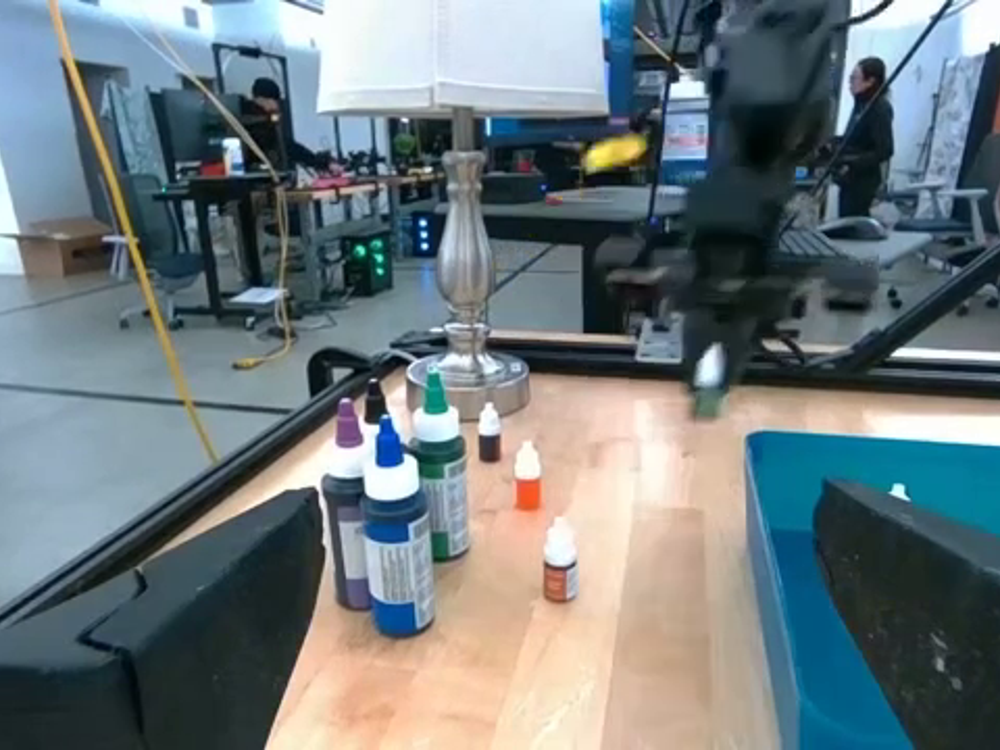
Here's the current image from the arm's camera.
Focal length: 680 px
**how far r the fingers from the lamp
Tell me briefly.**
Straight-line range from the fingertips to the lamp: 44.1 centimeters.

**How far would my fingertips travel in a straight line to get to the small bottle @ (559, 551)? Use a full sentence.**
The gap from the gripper tips to the small bottle @ (559, 551) is around 28.5 centimeters.

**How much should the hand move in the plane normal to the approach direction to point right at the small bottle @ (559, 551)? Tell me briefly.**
Move 2.2 centimeters to the right and 16.6 centimeters down.

